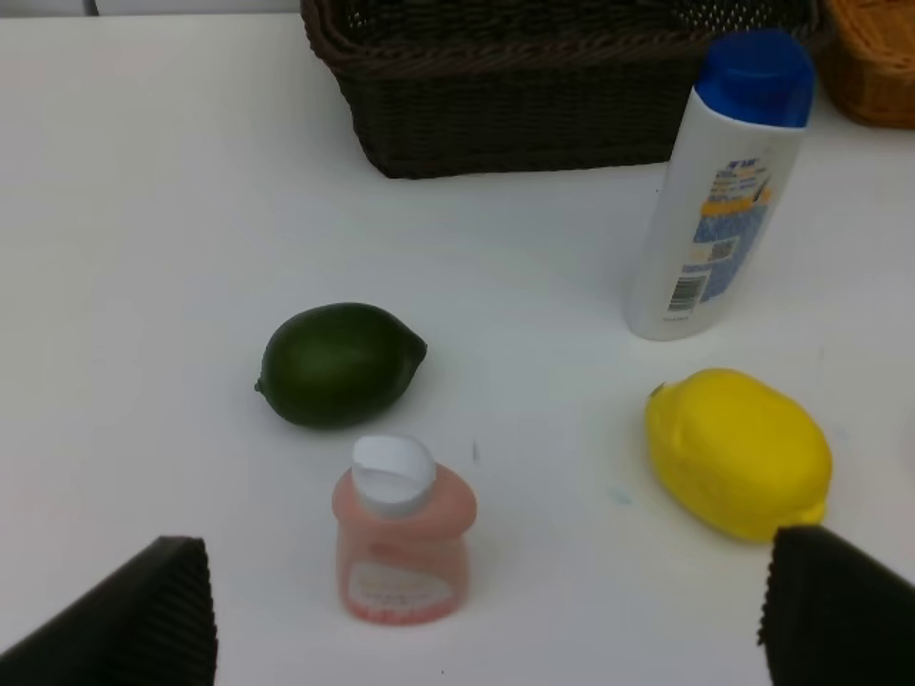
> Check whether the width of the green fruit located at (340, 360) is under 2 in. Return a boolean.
False
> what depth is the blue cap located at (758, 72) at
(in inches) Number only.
13.7
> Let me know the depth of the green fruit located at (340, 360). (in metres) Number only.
0.404
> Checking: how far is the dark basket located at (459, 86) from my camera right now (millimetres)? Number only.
491
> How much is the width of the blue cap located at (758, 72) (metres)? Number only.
0.044
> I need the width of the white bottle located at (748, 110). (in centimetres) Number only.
5.3
